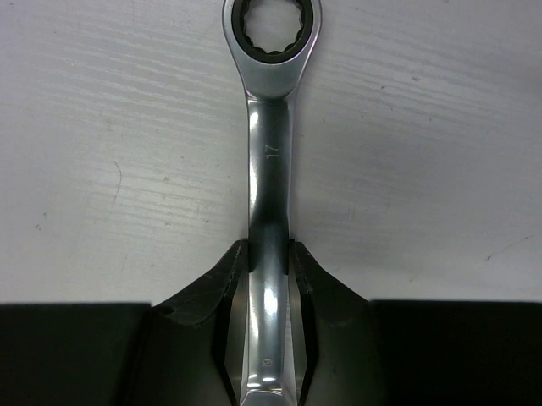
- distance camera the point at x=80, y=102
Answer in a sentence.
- The camera is separated from the point at x=80, y=102 by 125 millimeters.
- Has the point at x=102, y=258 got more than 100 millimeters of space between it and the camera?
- yep
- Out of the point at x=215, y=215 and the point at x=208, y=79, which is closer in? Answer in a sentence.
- Between the point at x=215, y=215 and the point at x=208, y=79, the one closer to the camera is the point at x=208, y=79.
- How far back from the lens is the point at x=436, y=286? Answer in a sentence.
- Along the camera's viewing axis, the point at x=436, y=286 is 158 millimeters out.
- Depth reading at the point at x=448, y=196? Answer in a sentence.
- Relative to the camera, the point at x=448, y=196 sits at a depth of 139 millimeters.
